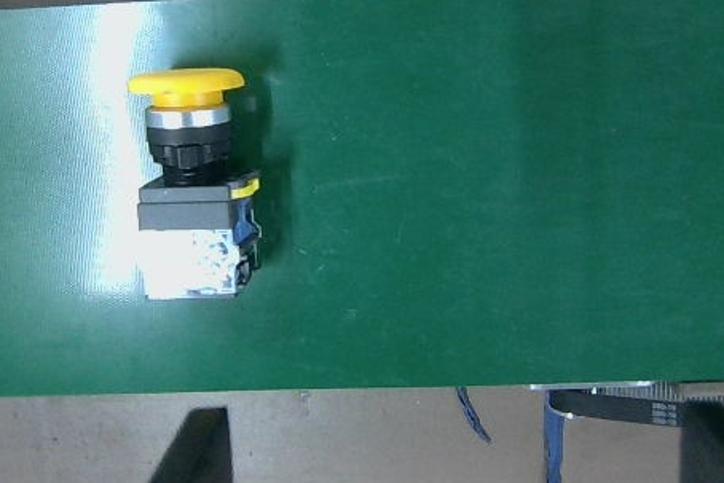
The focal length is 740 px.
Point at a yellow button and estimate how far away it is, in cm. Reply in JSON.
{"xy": [176, 90], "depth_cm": 25.6}
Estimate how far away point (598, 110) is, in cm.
27.0
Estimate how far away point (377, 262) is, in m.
0.279
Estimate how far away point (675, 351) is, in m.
0.273
